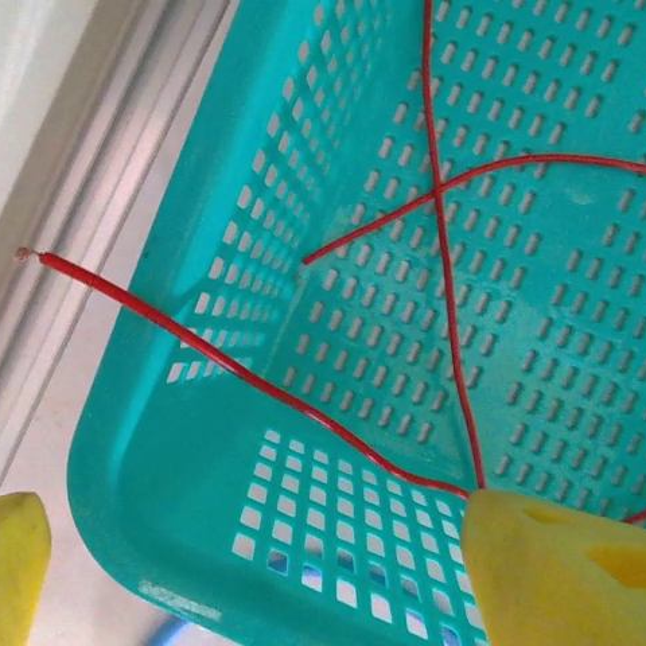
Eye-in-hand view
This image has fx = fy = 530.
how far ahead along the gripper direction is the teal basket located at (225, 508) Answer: 5.1 cm
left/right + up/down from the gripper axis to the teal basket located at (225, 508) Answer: 0.8 cm to the left and 4.8 cm down
